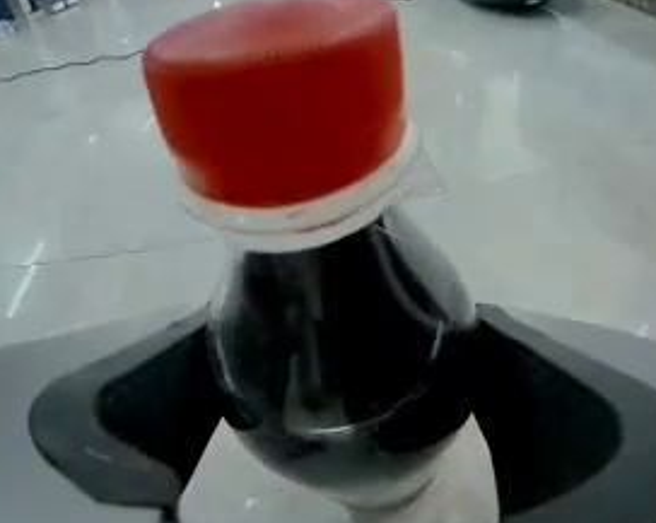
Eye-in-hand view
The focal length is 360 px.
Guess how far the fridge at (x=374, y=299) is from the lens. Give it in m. I can't find the fridge in this picture.
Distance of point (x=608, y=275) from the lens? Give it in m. 0.254 m or so.
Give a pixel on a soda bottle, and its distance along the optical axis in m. (x=290, y=331), 0.083 m
